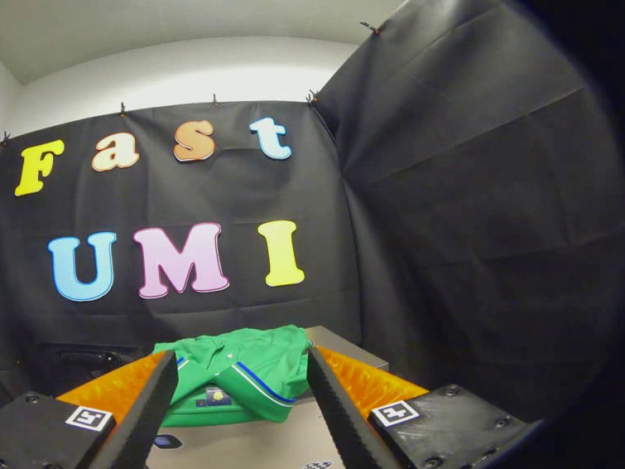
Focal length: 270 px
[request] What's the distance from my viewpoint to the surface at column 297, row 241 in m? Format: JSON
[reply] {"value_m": 1.153}
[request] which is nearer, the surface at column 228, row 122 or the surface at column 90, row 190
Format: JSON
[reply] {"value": "surface at column 90, row 190"}
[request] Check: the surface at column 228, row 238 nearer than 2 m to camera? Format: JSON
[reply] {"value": true}
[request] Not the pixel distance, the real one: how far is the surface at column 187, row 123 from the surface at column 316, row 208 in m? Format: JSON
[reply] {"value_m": 0.798}
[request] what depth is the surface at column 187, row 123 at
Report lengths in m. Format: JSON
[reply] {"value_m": 1.142}
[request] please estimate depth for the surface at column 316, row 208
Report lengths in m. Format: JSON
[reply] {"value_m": 1.218}
